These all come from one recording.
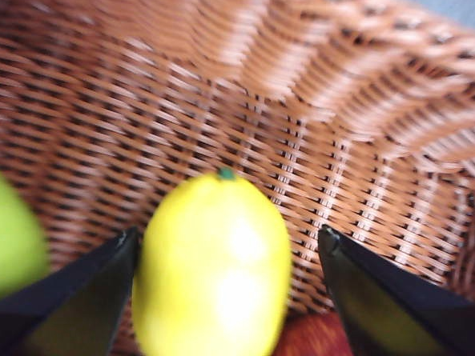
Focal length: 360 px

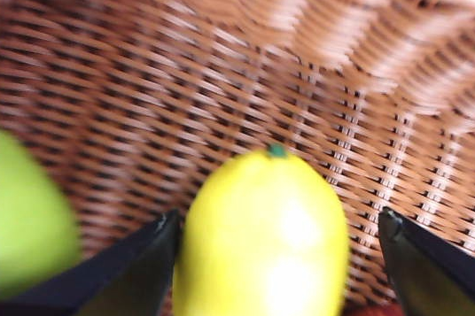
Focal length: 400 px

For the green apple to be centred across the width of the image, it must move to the right.
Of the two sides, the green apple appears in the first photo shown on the left.
